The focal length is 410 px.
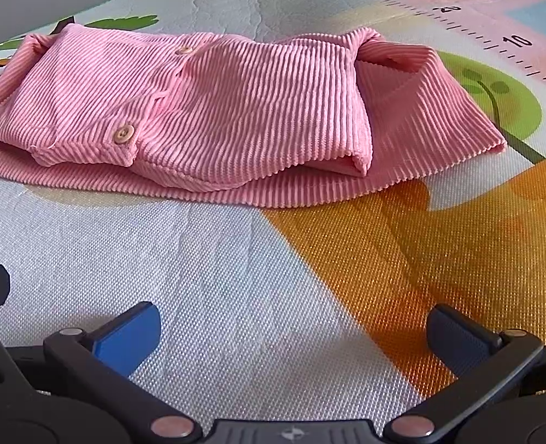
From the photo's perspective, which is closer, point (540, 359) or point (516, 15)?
point (540, 359)

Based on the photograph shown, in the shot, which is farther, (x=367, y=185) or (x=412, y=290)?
(x=367, y=185)

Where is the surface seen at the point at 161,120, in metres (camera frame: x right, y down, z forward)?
(-0.068, -0.061, 0.237)

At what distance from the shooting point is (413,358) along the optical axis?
0.465 feet

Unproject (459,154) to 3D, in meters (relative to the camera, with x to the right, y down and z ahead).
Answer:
(0.095, -0.034, 0.192)

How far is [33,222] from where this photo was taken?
0.197 metres

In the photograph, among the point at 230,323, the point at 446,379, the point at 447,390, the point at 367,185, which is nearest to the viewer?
the point at 447,390

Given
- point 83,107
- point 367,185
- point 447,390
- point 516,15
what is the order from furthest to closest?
point 516,15 → point 83,107 → point 367,185 → point 447,390

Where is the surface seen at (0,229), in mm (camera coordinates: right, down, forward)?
(-152, 5, 191)

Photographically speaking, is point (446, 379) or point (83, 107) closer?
point (446, 379)

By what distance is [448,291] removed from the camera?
15.6cm

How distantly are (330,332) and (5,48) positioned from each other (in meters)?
0.577

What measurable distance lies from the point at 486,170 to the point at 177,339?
170 mm

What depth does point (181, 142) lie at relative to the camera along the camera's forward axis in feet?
0.725

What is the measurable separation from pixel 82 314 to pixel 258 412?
85 mm

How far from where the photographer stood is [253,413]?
131 mm

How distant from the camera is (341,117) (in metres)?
0.207

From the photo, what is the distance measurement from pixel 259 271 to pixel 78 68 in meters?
0.206

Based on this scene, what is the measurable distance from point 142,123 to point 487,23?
33.1cm

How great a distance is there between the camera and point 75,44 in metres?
0.276

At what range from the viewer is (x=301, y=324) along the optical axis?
15.8 centimetres

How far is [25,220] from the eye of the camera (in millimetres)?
198

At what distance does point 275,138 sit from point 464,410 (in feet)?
0.537
